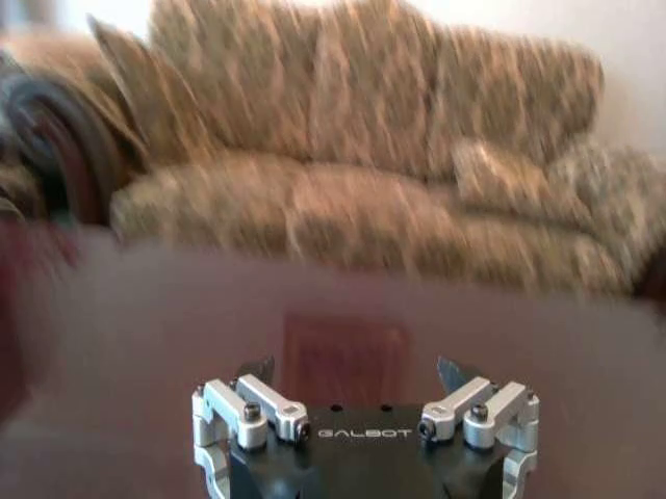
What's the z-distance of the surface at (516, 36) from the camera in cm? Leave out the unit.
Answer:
173.1
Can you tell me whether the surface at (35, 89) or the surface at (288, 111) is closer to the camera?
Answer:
surface at (35, 89)
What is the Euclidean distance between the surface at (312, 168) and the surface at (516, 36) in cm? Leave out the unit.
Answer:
120.9
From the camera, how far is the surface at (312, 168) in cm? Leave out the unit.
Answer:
147.4
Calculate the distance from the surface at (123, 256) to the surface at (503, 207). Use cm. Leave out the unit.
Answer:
114.7
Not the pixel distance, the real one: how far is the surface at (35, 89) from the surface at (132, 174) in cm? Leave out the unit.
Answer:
29.2
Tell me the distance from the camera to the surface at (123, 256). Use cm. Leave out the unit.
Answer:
59.3
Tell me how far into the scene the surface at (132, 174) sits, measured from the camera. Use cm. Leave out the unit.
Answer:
110.7
